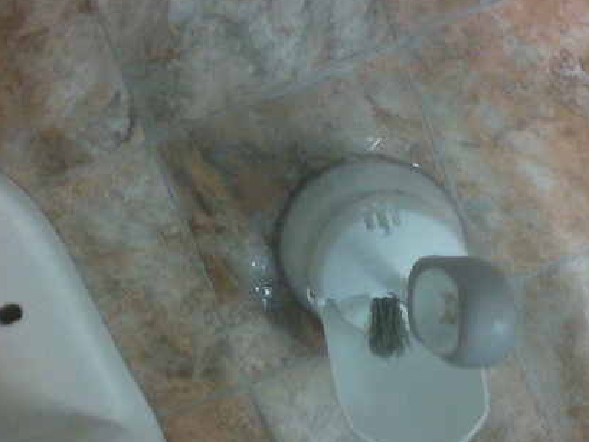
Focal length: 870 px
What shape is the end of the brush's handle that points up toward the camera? It is a rounded knob with a flattened oval end.
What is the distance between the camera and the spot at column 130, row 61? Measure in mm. 649
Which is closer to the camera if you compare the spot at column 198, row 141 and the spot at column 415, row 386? spot at column 415, row 386
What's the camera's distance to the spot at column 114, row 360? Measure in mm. 655
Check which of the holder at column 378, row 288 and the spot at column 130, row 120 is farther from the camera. spot at column 130, row 120
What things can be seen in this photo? A toilet brush in a white holder, a tiled-look floor, and part of a white fixture at the left edge.
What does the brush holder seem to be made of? White plastic
